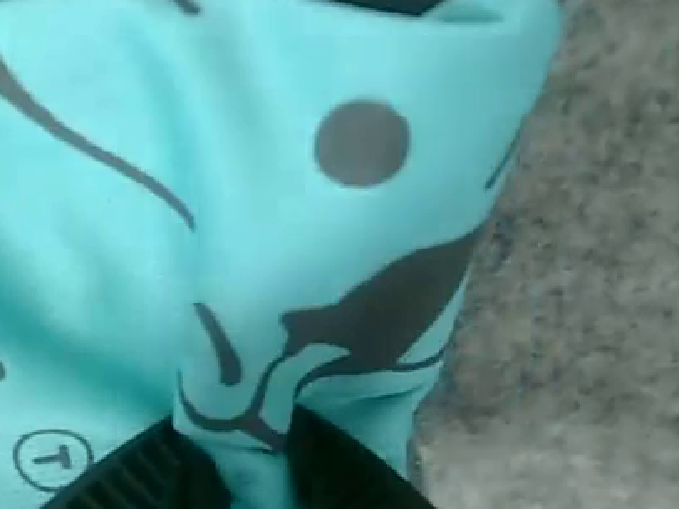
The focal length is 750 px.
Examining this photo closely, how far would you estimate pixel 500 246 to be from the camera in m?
0.111

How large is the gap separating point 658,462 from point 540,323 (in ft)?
0.094

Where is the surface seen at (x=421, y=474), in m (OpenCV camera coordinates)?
(0.013, 0.035, 0.118)

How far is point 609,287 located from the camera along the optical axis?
0.366ft

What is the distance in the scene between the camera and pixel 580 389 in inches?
4.53

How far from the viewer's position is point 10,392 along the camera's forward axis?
119mm

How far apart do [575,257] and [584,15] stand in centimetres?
3.2

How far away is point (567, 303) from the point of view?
0.369 feet

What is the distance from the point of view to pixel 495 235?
111 mm

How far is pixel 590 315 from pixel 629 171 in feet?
0.069

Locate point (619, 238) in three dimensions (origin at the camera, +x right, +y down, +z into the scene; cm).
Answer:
(3.9, -0.2, 11.0)

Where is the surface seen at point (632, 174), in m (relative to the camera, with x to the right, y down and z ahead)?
(0.040, -0.011, 0.108)

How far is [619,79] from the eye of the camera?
0.105m

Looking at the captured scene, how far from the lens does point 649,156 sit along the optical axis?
0.107 m

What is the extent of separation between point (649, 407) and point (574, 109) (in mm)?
46

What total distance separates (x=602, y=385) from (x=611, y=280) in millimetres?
16

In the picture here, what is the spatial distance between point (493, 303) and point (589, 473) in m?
0.031

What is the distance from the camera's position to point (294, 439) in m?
0.117
